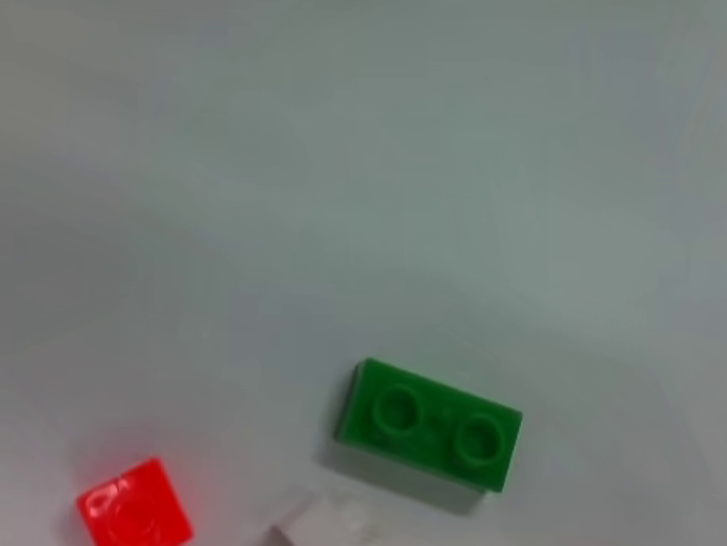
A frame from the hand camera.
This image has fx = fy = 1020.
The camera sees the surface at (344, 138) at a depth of 20cm.
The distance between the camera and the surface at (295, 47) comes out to 21cm.
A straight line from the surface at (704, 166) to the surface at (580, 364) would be 5cm long.
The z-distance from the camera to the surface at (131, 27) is 20cm.
